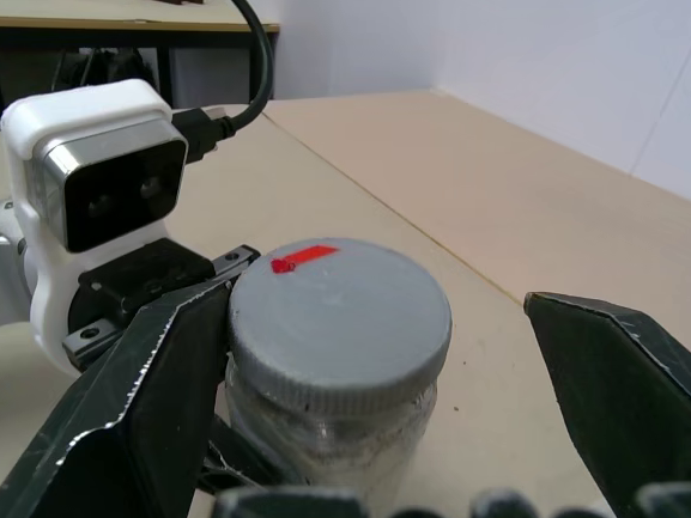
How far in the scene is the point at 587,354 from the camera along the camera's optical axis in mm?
80

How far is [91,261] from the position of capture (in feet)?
0.54

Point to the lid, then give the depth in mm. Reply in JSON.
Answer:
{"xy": [339, 309], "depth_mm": 94}

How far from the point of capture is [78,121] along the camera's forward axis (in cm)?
12.9

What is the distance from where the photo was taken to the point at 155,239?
180mm

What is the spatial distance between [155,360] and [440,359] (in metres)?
0.05

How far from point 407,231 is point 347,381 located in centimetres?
36.7

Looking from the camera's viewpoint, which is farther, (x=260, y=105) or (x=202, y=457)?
(x=260, y=105)

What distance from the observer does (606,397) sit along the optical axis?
0.246ft

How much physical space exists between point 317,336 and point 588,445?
5.0cm

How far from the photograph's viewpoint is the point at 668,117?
23.74 inches

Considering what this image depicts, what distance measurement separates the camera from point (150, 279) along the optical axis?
0.16m

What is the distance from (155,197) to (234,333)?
0.09 metres

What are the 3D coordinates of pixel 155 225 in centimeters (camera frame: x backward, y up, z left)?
(-17.4, 1.2, 7.0)

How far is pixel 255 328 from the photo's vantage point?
88 mm

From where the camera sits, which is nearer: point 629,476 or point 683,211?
point 629,476

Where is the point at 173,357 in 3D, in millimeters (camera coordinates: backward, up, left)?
(-70, -15, 25)

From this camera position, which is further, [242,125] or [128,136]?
[242,125]
